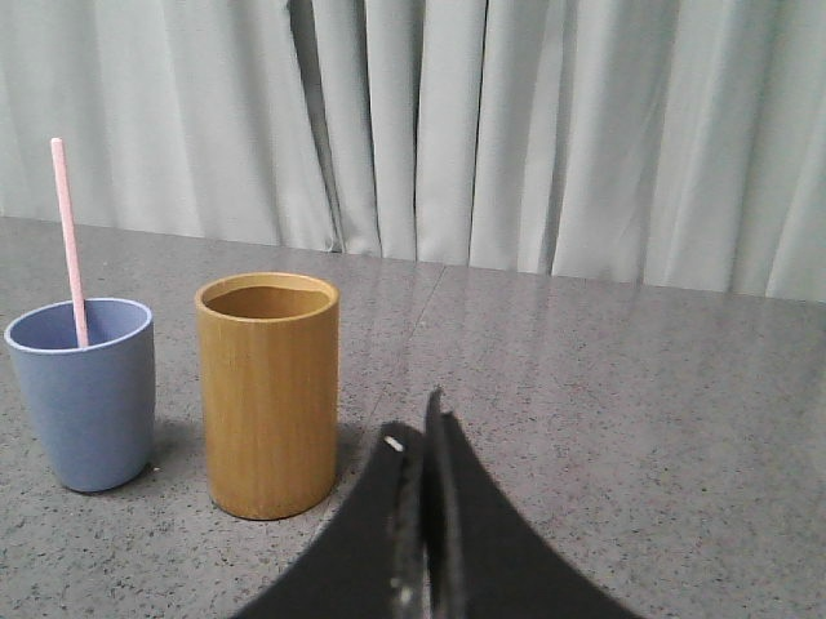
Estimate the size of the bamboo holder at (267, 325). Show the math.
Physical span ~ 15.0 cm
Edges: (267, 272), (267, 519)
Apparent span = 519 - 272 = 247 px
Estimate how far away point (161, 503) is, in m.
0.393
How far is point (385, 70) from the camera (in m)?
0.775
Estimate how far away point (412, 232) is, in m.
0.851
